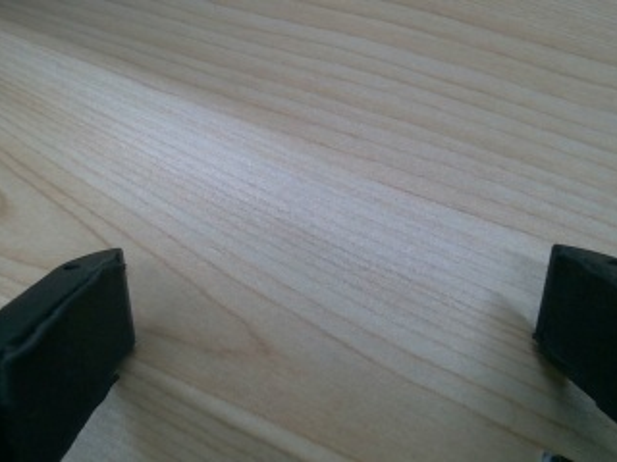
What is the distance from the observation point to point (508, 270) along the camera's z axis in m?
0.107

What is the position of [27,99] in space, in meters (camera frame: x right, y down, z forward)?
(-0.089, -0.042, 0.129)

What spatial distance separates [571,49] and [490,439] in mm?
132

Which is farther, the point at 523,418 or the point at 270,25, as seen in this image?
the point at 270,25

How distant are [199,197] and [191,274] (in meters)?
0.023

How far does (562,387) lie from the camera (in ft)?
0.309

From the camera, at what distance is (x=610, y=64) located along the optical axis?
143 millimetres

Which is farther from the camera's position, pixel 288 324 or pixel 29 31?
pixel 29 31

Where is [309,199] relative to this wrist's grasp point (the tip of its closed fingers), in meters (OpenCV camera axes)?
(-0.005, -0.015, 0.003)

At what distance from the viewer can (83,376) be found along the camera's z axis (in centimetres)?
6.4

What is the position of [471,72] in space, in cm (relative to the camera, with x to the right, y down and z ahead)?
(5.4, -5.3, 14.0)

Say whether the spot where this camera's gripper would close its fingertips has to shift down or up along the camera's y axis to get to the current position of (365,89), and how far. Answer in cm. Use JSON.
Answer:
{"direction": "up", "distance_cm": 5.2}

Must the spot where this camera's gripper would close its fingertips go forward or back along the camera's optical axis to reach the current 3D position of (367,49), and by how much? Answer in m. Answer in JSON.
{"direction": "forward", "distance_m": 0.031}

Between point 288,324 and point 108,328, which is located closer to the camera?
point 108,328

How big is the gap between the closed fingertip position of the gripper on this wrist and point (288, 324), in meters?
0.023

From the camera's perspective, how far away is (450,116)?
0.429ft

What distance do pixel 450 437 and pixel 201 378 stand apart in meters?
0.055

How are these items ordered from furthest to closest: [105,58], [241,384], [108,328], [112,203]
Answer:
[105,58]
[112,203]
[241,384]
[108,328]

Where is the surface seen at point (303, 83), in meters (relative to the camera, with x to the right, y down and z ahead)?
(-0.002, -0.048, 0.135)

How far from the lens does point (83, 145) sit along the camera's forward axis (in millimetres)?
122

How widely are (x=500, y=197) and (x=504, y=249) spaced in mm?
16

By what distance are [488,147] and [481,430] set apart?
0.256 feet

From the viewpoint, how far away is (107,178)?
4.59 inches

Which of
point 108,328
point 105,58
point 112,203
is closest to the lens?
point 108,328

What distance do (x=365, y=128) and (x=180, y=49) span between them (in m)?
0.070

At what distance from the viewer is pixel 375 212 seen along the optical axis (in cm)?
11.4

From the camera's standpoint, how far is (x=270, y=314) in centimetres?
10.0
